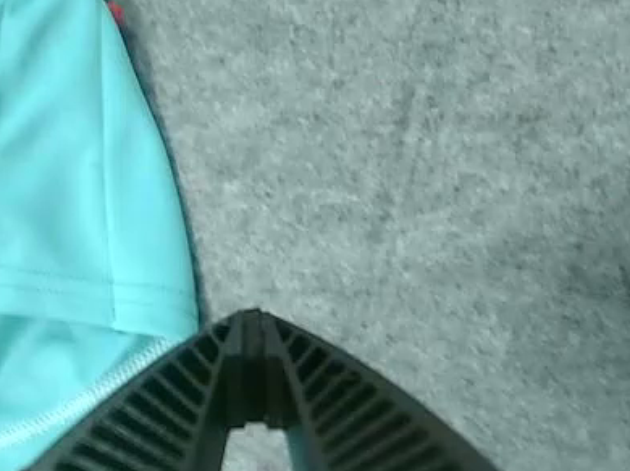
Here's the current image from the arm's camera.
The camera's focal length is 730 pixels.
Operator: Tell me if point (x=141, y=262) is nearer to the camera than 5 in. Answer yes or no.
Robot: no
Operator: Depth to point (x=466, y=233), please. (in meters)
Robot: 0.251 m
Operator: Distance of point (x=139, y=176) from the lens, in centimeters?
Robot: 28.3 cm
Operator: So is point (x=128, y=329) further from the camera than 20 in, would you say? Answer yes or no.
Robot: no
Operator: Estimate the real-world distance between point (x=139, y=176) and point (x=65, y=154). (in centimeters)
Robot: 3.2 cm
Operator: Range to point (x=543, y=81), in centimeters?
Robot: 25.3 cm
